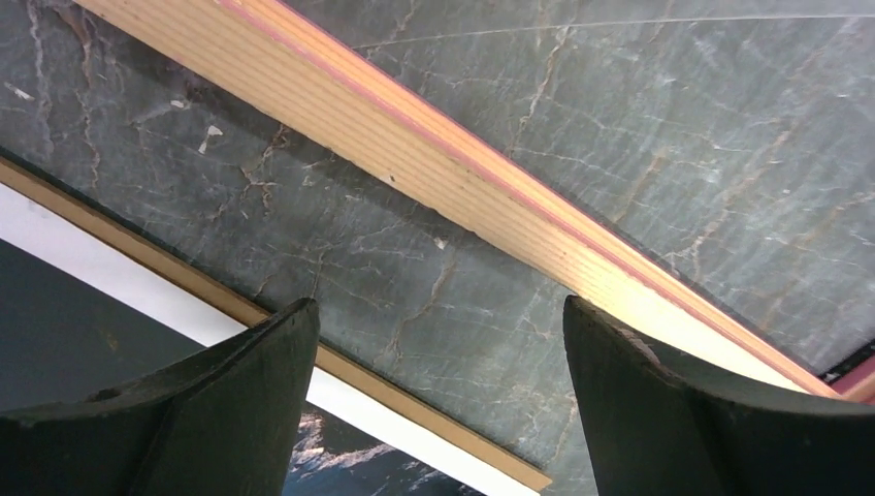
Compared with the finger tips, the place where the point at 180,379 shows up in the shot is lower.
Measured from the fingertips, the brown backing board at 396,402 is 6 centimeters away.
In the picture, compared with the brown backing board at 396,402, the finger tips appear higher.
